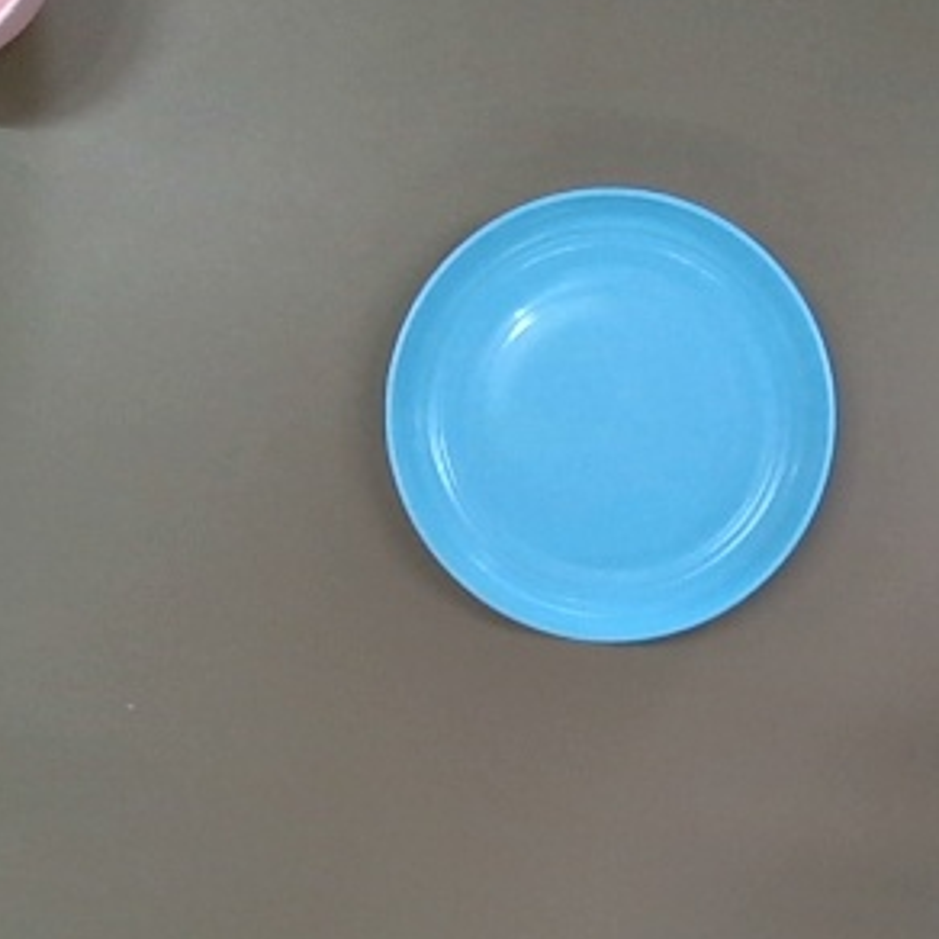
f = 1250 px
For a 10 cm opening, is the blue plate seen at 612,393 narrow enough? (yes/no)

No

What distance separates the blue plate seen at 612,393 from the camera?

Close to 56.7 cm.

